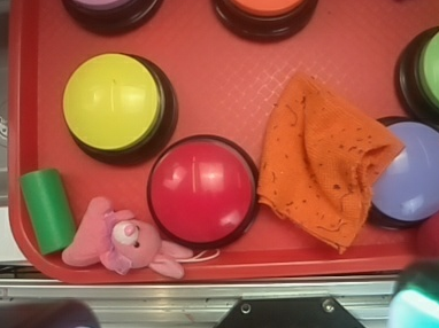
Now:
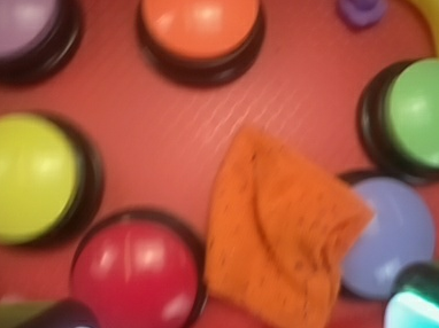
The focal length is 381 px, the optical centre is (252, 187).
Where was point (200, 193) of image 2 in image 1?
[256, 129]
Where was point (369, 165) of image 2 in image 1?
[403, 114]
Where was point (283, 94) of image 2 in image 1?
[331, 51]
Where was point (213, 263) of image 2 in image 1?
[264, 182]
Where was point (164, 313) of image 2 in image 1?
[222, 220]
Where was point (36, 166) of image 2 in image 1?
[125, 97]
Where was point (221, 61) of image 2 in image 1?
[280, 18]
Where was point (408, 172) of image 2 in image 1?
[438, 123]
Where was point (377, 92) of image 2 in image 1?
[414, 51]
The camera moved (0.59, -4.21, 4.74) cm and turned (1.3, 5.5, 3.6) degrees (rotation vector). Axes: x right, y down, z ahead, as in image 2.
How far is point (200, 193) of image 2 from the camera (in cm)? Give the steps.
Match in image 1: (256, 129)
Lens distortion: small
With the camera's turn undone = (256, 129) rotated by (-1.3, -5.5, -3.6) degrees = (216, 139)
Parallax in y = 139 - 193 = -54 px
Pixels from centre = 139 - 187 = -48 px
Depth = (focal length * move down - pixels from centre * move ahead) / parallax = (381 * (-4.21) - (-48) * 4.74) / (-54) = (-1604.01 - (-227.52)) / (-54) = -1376.49 / (-54) = 25.5 cm
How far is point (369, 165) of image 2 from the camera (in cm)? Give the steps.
Match in image 1: (403, 114)
Lens distortion: small
With the camera's turn undone = (403, 114) rotated by (-1.3, -5.5, -3.6) degrees = (357, 117)
Parallax in y = 117 - 165 = -48 px
Pixels from centre = 117 - 187 = -70 px
Depth = (focal length * move down - pixels from centre * move ahead) / parallax = (381 * (-4.21) - (-70) * 4.74) / (-48) = (-1604.01 - (-331.8)) / (-48) = -1272.21 / (-48) = 26.5 cm
